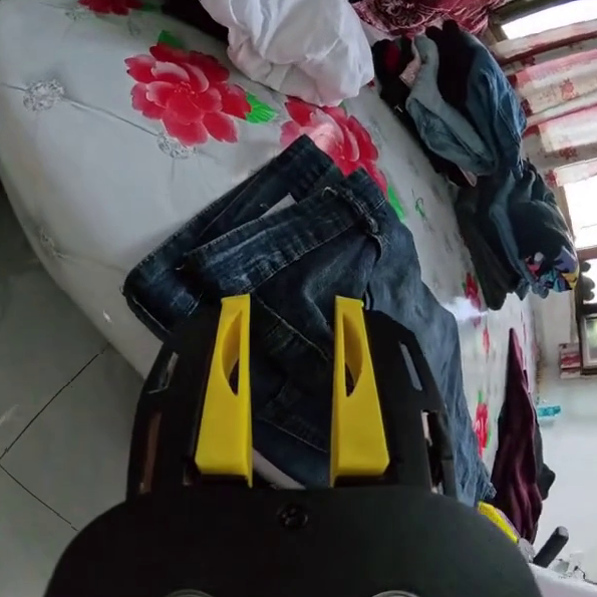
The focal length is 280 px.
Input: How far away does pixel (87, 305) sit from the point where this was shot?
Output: approximately 20.2 centimeters
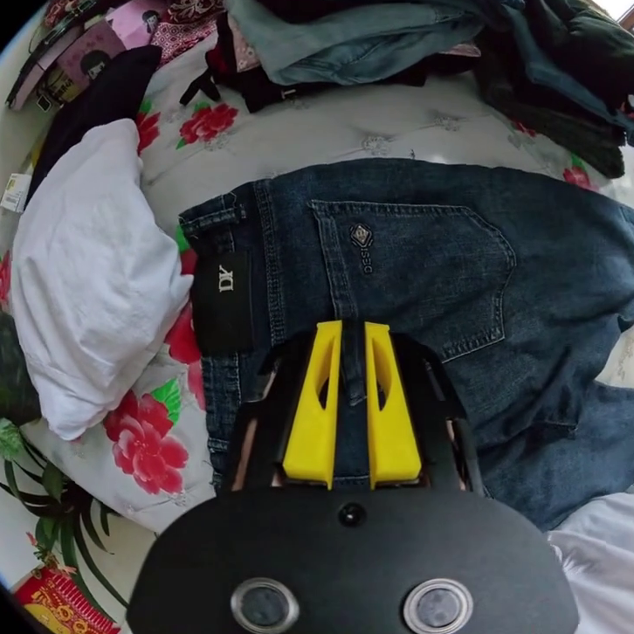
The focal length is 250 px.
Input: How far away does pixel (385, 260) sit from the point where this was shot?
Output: approximately 22.1 centimeters
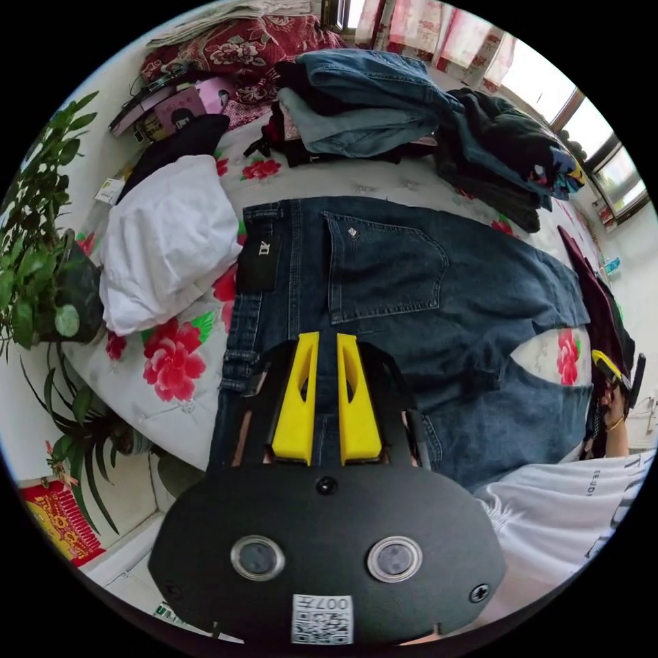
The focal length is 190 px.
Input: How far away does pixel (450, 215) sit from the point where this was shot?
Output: approximately 32.9 centimeters
